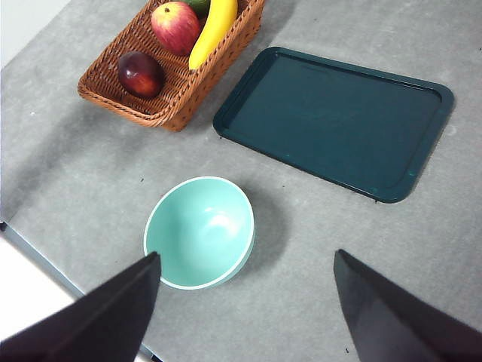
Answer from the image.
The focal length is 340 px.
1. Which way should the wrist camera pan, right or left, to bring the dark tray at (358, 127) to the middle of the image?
right
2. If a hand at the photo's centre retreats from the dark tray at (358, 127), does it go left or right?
left
